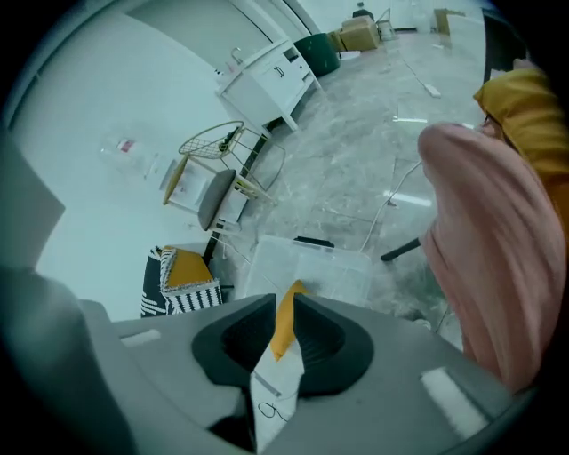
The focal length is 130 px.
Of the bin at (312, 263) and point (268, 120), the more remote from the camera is point (268, 120).
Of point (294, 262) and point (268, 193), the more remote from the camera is point (268, 193).
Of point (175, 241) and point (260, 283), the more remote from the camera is point (175, 241).
